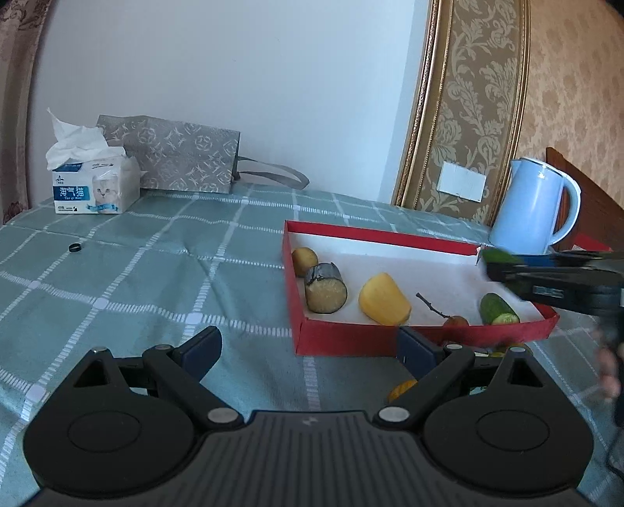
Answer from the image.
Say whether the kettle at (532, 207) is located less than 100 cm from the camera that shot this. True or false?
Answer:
true
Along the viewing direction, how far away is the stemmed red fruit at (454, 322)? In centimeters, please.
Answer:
The camera is 23.1 cm from the stemmed red fruit at (454, 322).
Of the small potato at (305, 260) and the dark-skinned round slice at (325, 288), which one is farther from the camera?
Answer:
The small potato is further away.
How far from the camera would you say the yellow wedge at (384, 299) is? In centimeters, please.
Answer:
About 25.0 cm.
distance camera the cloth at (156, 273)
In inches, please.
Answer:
About 10.1 in.
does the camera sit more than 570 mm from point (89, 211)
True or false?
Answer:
false
